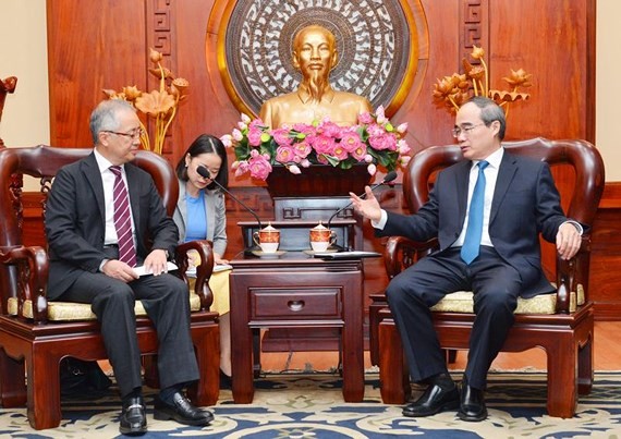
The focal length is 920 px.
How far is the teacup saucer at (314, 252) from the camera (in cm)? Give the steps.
Opposite edges: (303, 252), (337, 251)
Real size across the view ≈ 12.7 cm
Apparent size = √((337 − 303)² + (252 − 251)²) = 34 px
Distance from the camera = focal length × real size / apparent size = 920 × 12.7 / 34 = 343.6 cm
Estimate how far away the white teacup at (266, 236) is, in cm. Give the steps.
Opposite edges: (268, 223), (268, 253)
Real size across the view ≈ 10.8 cm
Apparent size = 253 − 223 = 30 px
Distance from the camera = focal length × real size / apparent size = 920 × 10.8 / 30 = 331.2 cm
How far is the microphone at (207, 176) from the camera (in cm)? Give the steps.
Opposite edges: (197, 166), (258, 242)
Real size across the view ≈ 34.9 cm
Apparent size = √((258 − 197)² + (242 − 166)²) = 97 px
Distance from the camera = focal length × real size / apparent size = 920 × 34.9 / 97 = 331.0 cm
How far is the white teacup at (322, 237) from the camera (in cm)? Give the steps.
Opposite edges: (321, 222), (321, 252)
Real size across the view ≈ 10.9 cm
Apparent size = 252 − 222 = 30 px
Distance from the camera = focal length × real size / apparent size = 920 × 10.9 / 30 = 334.3 cm
